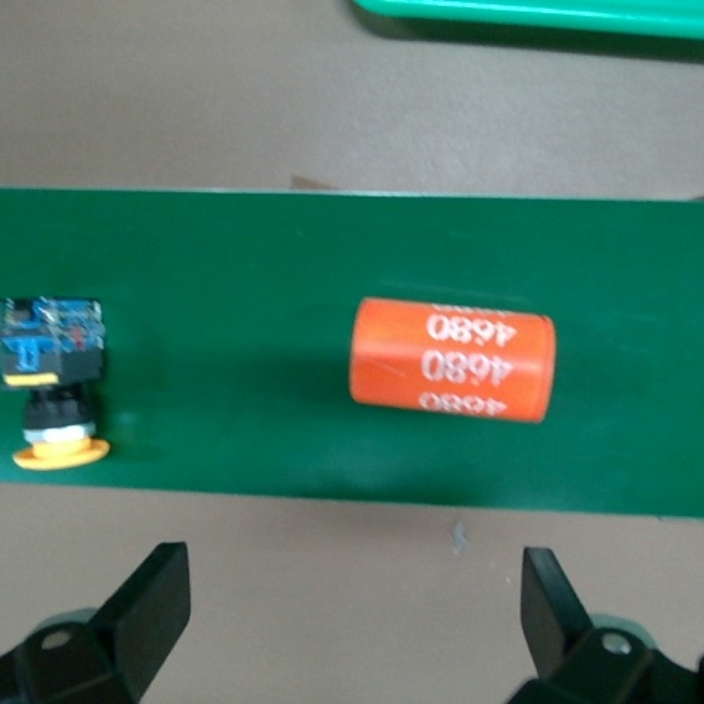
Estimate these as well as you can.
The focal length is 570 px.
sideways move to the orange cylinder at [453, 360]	3.2 centimetres to the right
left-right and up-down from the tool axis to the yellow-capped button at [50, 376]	14.9 centimetres to the left and 3.8 centimetres up
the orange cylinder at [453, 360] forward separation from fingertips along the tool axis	5.2 centimetres
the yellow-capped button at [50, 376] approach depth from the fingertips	10.4 centimetres
